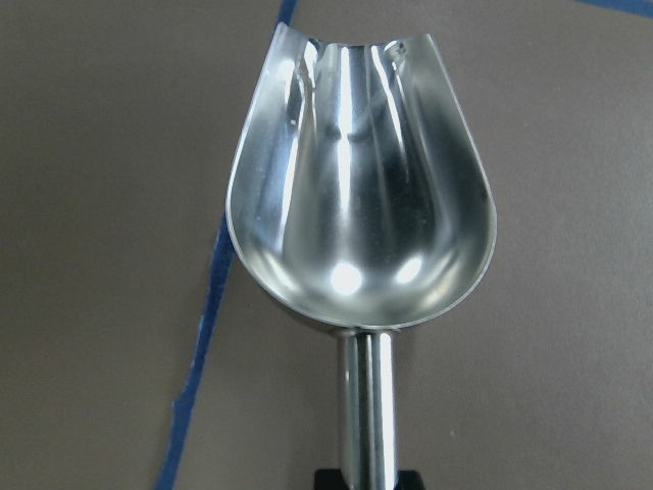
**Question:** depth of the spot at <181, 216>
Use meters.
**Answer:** Approx. 0.234 m

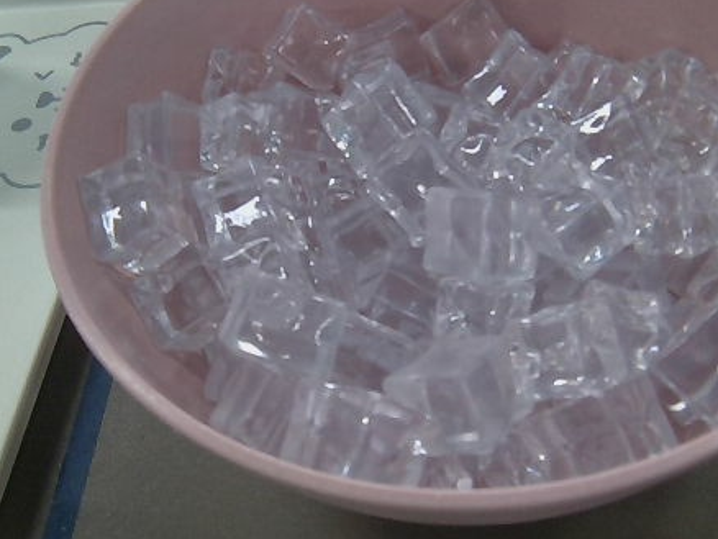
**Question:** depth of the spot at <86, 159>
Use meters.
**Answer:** Approx. 0.203 m

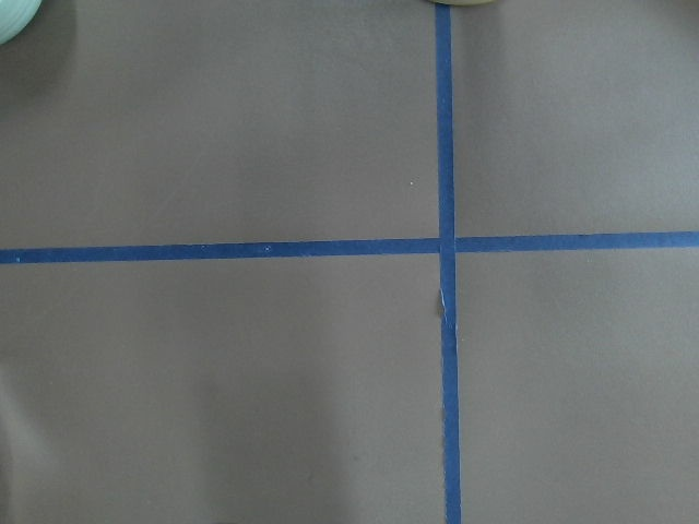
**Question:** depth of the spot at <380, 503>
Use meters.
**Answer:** Approx. 0.331 m

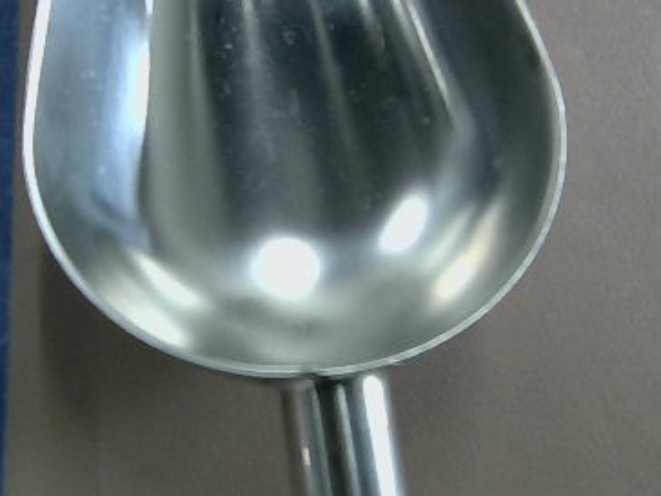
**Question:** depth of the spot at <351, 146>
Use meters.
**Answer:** Approx. 0.186 m

